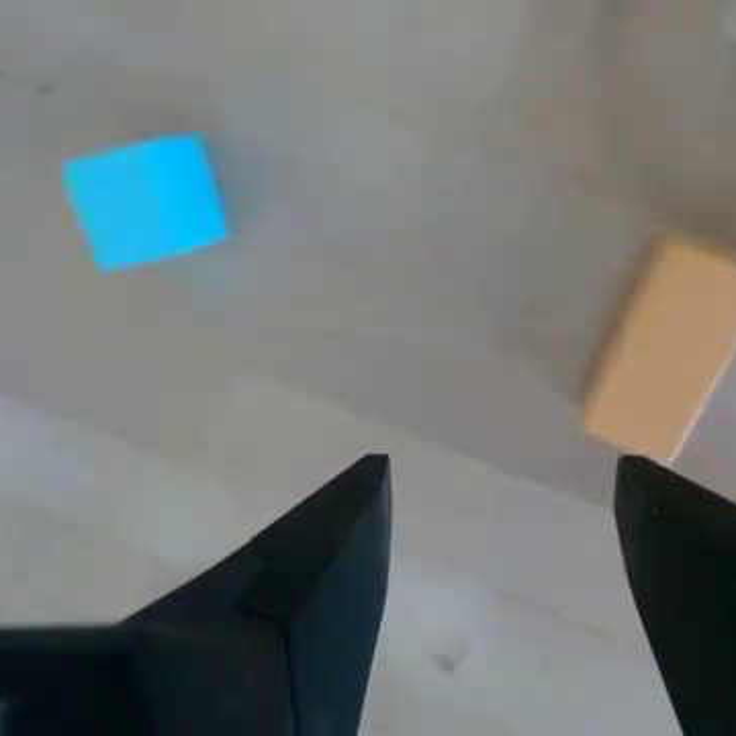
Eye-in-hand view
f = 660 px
Question: What's the distance from my viewpoint to the teal block at <150, 199>, in cm? Round it. Leave out the unit.
Answer: 18

Question: Check whether the teal block at <150, 199> lies right of the TCP. (yes/no)
Answer: No.

Question: Please report the up or down distance, in the wrist camera image, between the gripper's pointing line and the teal block at <150, 199>. Use cm. Round it. Leave out the unit. Positive means up.
Answer: +4

